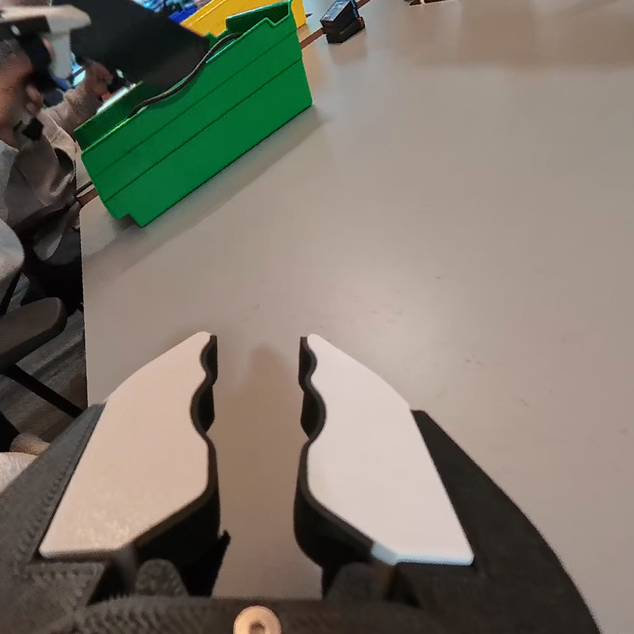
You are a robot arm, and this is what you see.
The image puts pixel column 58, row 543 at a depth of 0.05 meters.
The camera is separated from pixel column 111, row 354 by 0.31 meters.
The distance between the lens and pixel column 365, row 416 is 0.09 meters.
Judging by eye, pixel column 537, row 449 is 0.16 meters from the camera.
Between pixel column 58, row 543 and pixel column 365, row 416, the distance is 0.07 meters.
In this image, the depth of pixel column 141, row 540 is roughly 0.06 meters.
